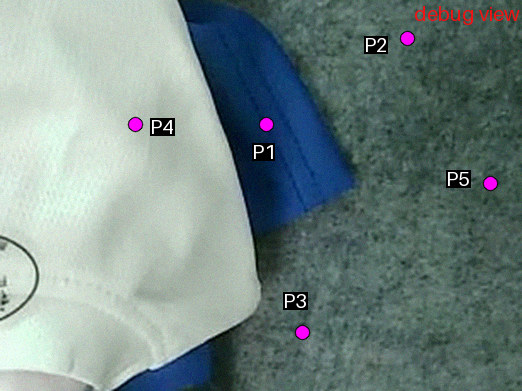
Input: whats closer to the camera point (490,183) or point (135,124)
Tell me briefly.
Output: Point (135,124), by the look of it.
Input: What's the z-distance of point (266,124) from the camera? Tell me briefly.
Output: 225 mm or so.
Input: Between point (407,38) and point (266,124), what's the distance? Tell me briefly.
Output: approx 49 mm
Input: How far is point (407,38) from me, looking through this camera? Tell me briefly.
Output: It's 232 mm away.
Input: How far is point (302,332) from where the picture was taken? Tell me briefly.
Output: Estimated at 238 mm.
